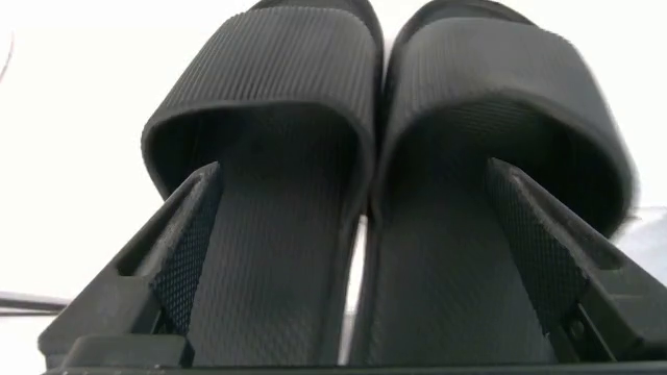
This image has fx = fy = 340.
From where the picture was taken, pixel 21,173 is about 20.7 cm away.
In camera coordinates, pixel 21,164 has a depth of 20.8 cm.
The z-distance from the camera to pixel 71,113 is 21.5 cm.
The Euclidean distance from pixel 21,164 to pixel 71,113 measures 4.2 cm.
